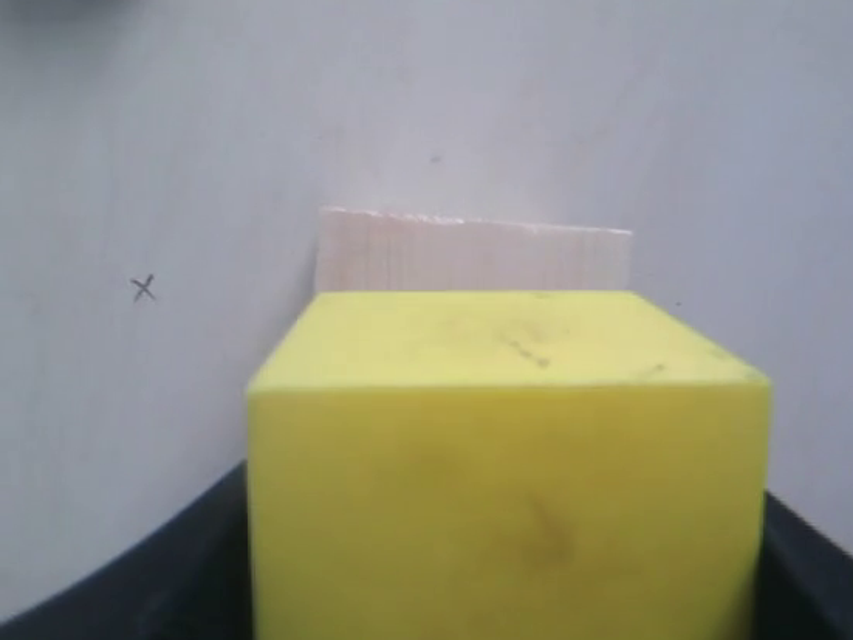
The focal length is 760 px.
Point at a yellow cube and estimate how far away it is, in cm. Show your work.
Location: (507, 485)
Endpoints: (250, 501), (762, 501)
Size in the image = 762 − 250 = 512 px
Real size ≈ 6.0 cm
Depth = focal length × real size / size in the image = 760 × 6.0 / 512 = 8.9 cm
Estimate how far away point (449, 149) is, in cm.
26.4
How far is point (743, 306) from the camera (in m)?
0.289
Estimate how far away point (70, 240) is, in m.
0.247
